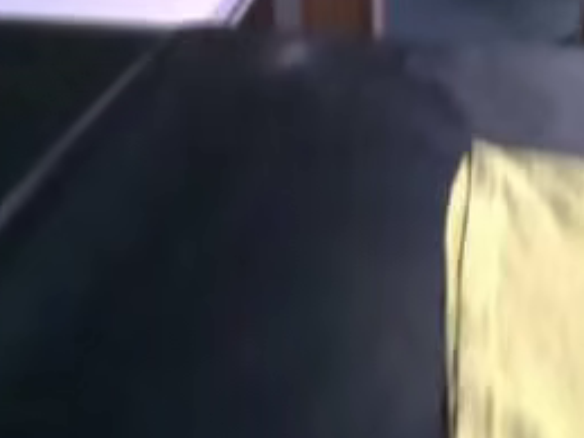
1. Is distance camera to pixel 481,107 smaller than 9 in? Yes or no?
no
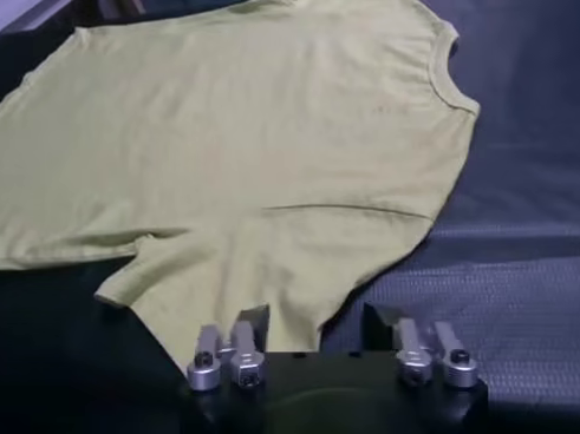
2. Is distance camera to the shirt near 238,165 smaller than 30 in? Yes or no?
yes
